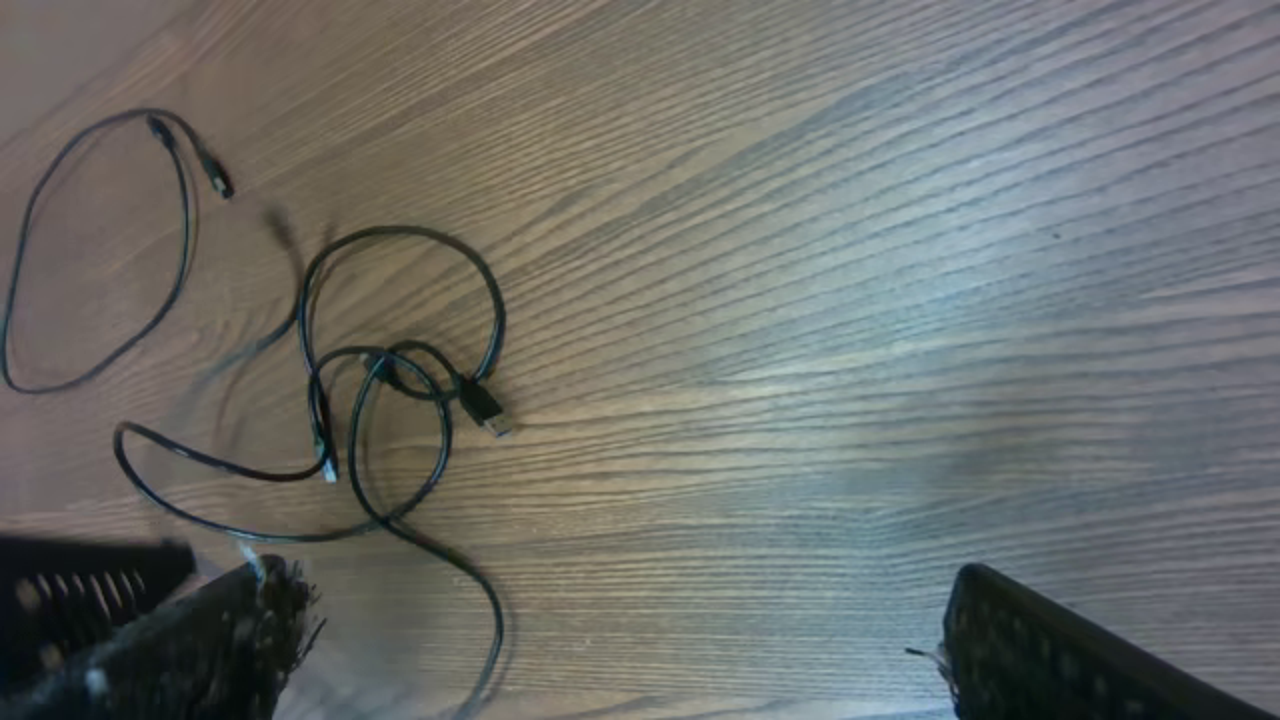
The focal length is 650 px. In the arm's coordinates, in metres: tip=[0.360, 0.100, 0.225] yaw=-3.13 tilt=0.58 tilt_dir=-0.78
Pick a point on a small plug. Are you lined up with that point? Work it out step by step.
Small plug: pixel (477, 401)
Spot straight below the gripper: (842, 418)
Offset right in the picture ≈ -0.214 m
Offset up in the picture ≈ -0.002 m
Picture right, in the arm's axes = (cos(yaw), sin(yaw)) = (cos(-3.13), sin(-3.13)) = (-1.000, -0.012)
Picture up, in the arm's axes = (-sin(yaw), cos(yaw)) = (0.012, -1.000)
Move = offset right × picture right + offset up × picture up = -0.214 × (-1.000, -0.012) + (-0.002) × (0.012, -1.000) = (0.214, 0.005) m
Target = tip + move = (0.360, 0.100) + (0.214, 0.005) = (0.574, 0.105) m
Distance to move = √(0.214² + 0.005²) = 0.214 m
Lined up (within 0.02 m)? 0.214 ≥ 0.02, so no
